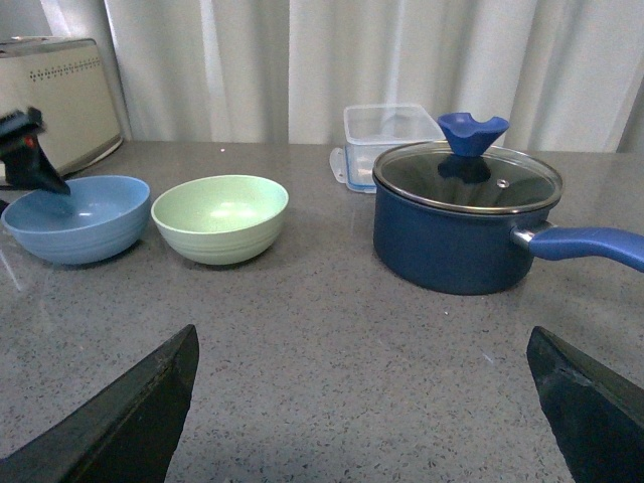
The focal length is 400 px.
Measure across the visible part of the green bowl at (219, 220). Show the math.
Real span ≈ 12.3 cm
Edges: (153, 219), (283, 219)
Span in pixels = 283 − 153 = 130 px
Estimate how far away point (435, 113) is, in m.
0.706
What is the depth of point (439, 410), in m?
0.257
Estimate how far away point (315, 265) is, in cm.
40.1
